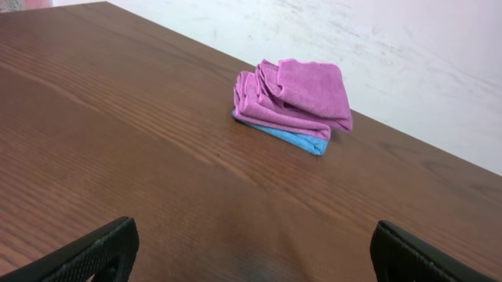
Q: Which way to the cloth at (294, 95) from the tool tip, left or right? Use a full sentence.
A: To line up with the cloth at (294, 95), the gripper must shift right.
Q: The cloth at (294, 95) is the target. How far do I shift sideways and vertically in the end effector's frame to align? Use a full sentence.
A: The sideways and vertical offset from the gripper's axis to the cloth at (294, 95) is 5.8 cm right and 2.7 cm down.
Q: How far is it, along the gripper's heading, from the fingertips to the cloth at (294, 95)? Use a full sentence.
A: The axial distance from the jaws to the cloth at (294, 95) is 27.6 cm.
